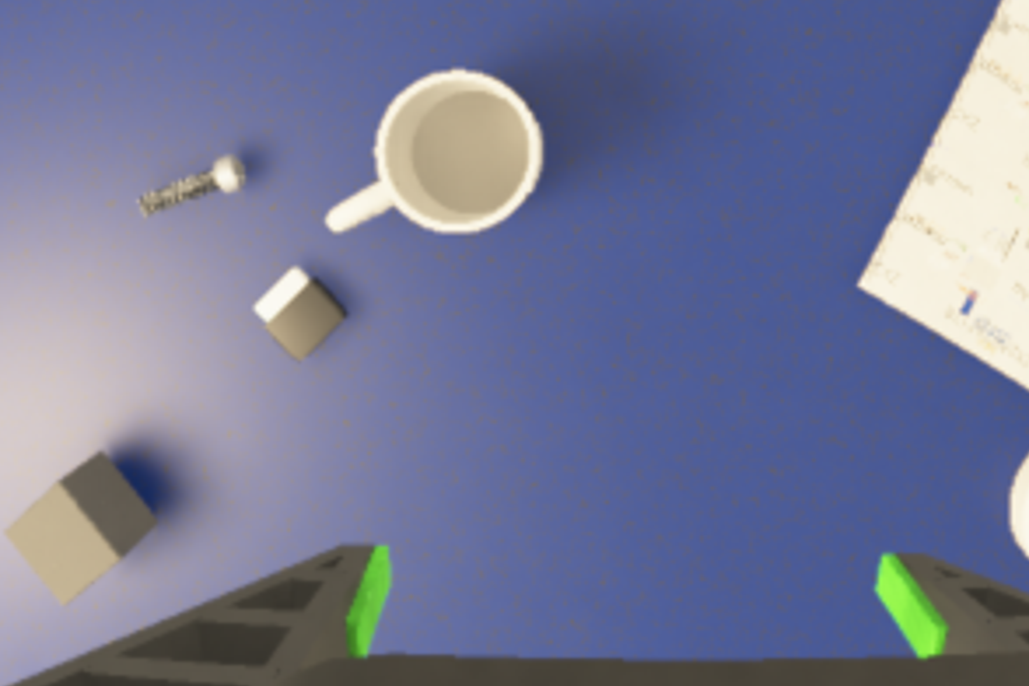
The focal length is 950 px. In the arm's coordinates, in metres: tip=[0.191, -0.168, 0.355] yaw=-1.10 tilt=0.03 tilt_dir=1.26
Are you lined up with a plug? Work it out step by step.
Plug: pixel (299, 313)
Spot straight below the gripper: (589, 269)
Error right in the image: about -0.146 m
Error up in the image: about -0.023 m
Image right, in the arm's axes = (cos(yaw), sin(yaw)) = (cos(-1.10), sin(-1.10)) = (0.454, -0.891)
Image up, in the arm's axes = (-sin(yaw), cos(yaw)) = (0.891, 0.454)
Move = error right * image right + error up * image up = -0.146 * (0.454, -0.891) + (-0.023) * (0.891, 0.454) = (-0.087, 0.120) m
New position = tip + move = (0.191, -0.168) + (-0.087, 0.120) = (0.104, -0.048) m
Distance to move = sqrt((-0.087)^2 + 0.120^2) = 0.148 m
Lined up (within 0.02 m)? 0.148 >= 0.02, so no
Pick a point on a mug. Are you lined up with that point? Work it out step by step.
Mug: pixel (453, 155)
Spot straight below the gripper: (589, 269)
Error right in the image: about -0.068 m
Error up in the image: about 0.056 m
Image right, in the arm's axes = (cos(yaw), sin(yaw)) = (cos(-1.10), sin(-1.10)) = (0.454, -0.891)
Image up, in the arm's axes = (-sin(yaw), cos(yaw)) = (0.891, 0.454)
Move = error right * image right + error up * image up = -0.068 * (0.454, -0.891) + 0.056 * (0.891, 0.454) = (0.019, 0.086) m
New position = tip + move = (0.191, -0.168) + (0.019, 0.086) = (0.210, -0.082) m
Distance to move = sqrt(0.019^2 + 0.086^2) = 0.088 m
Lined up (within 0.02 m)? 0.088 >= 0.02, so no
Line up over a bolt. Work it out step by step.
Bolt: pixel (197, 187)
Spot straight below the gripper: (589, 269)
Error right in the image: about -0.198 m
Error up in the image: about 0.043 m
Image right, in the arm's axes = (cos(yaw), sin(yaw)) = (cos(-1.10), sin(-1.10)) = (0.454, -0.891)
Image up, in the arm's axes = (-sin(yaw), cos(yaw)) = (0.891, 0.454)
Move = error right * image right + error up * image up = -0.198 * (0.454, -0.891) + 0.043 * (0.891, 0.454) = (-0.052, 0.196) m
New position = tip + move = (0.191, -0.168) + (-0.052, 0.196) = (0.139, 0.028) m
Distance to move = sqrt((-0.052)^2 + 0.196^2) = 0.203 m
Lined up before moving (within 0.02 m)? 0.203 >= 0.02, so no
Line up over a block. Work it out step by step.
Block: pixel (82, 526)
Spot straight below the gripper: (589, 269)
Error right in the image: about -0.262 m
Error up in the image: about -0.127 m
Image right, in the arm's axes = (cos(yaw), sin(yaw)) = (cos(-1.10), sin(-1.10)) = (0.454, -0.891)
Image up, in the arm's axes = (-sin(yaw), cos(yaw)) = (0.891, 0.454)
Move = error right * image right + error up * image up = -0.262 * (0.454, -0.891) + (-0.127) * (0.891, 0.454) = (-0.232, 0.176) m
New position = tip + move = (0.191, -0.168) + (-0.232, 0.176) = (-0.041, 0.008) m
Distance to move = sqrt((-0.232)^2 + 0.176^2) = 0.291 m
Lined up before moving (within 0.02 m)? 0.291 >= 0.02, so no
